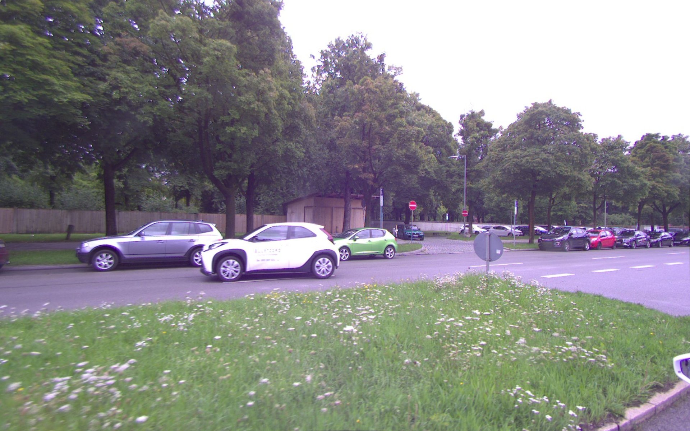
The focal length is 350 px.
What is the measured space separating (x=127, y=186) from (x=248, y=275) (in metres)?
47.6

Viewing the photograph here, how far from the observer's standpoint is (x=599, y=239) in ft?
89.7

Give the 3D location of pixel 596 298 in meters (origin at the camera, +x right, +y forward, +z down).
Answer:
(4.28, 6.10, 1.33)

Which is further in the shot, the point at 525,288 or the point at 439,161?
the point at 439,161

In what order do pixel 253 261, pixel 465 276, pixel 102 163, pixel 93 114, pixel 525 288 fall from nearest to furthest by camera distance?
pixel 525 288, pixel 465 276, pixel 253 261, pixel 93 114, pixel 102 163

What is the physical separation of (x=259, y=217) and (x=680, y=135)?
46.9 metres

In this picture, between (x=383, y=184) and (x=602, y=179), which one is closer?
(x=383, y=184)

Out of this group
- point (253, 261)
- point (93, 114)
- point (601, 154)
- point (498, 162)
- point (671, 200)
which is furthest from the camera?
point (671, 200)

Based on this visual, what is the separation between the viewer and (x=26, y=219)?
26.2 meters

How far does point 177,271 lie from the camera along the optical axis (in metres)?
10.5

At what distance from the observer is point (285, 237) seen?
9.42 meters

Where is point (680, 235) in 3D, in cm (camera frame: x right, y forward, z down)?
(3346, 3557, 165)

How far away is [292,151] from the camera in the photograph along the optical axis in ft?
54.7

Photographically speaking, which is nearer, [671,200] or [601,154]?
[601,154]

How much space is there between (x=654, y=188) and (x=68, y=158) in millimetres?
48369

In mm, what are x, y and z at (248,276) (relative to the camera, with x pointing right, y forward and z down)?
(-2563, 9178, 1465)

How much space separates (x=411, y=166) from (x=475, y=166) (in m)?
20.9

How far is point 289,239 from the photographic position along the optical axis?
9431 millimetres

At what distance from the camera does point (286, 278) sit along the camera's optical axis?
9.25m

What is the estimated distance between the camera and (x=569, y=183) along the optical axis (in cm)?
2891

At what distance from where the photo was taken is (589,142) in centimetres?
2653

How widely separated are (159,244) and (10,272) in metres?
3.70

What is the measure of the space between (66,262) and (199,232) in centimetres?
450
